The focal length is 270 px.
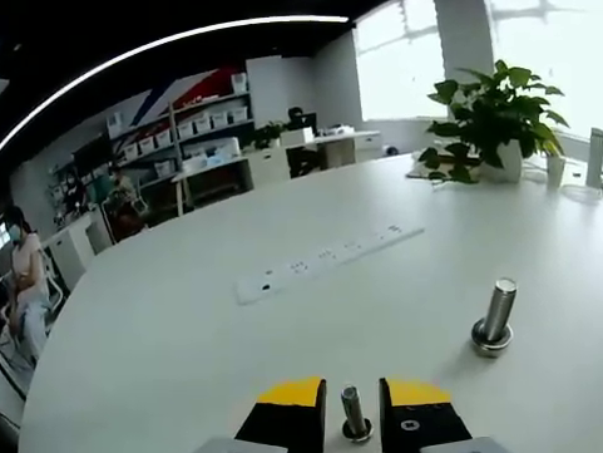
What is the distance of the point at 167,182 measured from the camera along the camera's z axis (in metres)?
4.531

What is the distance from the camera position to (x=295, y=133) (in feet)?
10.678

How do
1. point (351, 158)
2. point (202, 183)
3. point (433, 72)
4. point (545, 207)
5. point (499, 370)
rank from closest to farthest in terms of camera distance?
1. point (499, 370)
2. point (545, 207)
3. point (433, 72)
4. point (351, 158)
5. point (202, 183)

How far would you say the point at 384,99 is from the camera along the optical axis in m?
3.593

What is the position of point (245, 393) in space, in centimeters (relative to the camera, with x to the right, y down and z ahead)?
(-5.1, 13.1, 17.9)

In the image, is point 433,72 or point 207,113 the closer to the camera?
point 433,72

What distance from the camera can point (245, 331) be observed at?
250mm

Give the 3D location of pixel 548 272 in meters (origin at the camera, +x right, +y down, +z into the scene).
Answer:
(0.293, 0.046, 0.210)

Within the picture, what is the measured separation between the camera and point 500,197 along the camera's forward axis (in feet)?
1.486

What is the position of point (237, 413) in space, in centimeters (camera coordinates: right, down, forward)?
(-5.6, 13.9, 16.2)

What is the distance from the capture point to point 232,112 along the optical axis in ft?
15.618

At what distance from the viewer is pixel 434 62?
2.505 m

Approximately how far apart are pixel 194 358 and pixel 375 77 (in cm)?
440.2

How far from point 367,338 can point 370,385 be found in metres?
0.050

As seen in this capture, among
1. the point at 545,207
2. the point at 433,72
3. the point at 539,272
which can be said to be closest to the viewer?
the point at 539,272

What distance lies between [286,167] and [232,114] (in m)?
2.403

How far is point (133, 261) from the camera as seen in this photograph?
1.759ft

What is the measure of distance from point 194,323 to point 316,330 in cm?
15.0

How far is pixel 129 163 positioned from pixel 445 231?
17.700 ft

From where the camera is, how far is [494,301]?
0.139m

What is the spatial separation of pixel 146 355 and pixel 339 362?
0.221 metres

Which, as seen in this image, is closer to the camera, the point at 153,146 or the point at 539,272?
the point at 539,272

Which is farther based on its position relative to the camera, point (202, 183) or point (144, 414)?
point (202, 183)
